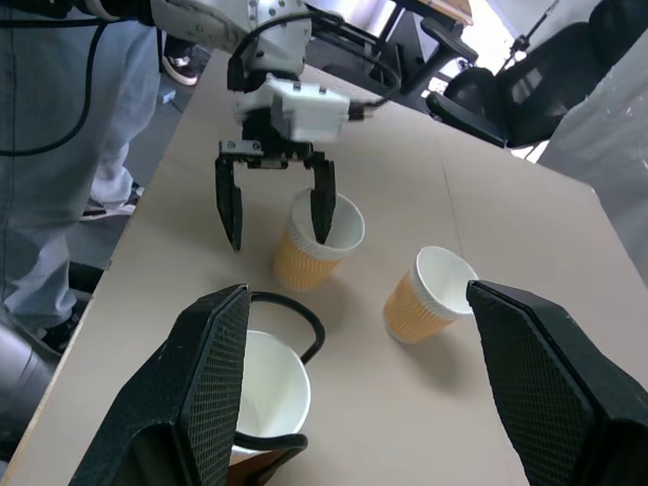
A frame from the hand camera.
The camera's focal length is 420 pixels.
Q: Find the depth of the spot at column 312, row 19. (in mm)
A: The photo places the spot at column 312, row 19 at a depth of 338 millimetres.
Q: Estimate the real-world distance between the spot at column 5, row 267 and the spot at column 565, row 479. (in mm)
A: distance from the spot at column 5, row 267 to the spot at column 565, row 479 is roughly 941 millimetres
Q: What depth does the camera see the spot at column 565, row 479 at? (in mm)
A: The spot at column 565, row 479 has a depth from the camera of 66 millimetres.
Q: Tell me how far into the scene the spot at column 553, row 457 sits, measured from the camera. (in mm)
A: Seen from the camera, the spot at column 553, row 457 lies at a depth of 69 millimetres.
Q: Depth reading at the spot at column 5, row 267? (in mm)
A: Along the camera's viewing axis, the spot at column 5, row 267 is 760 millimetres out.
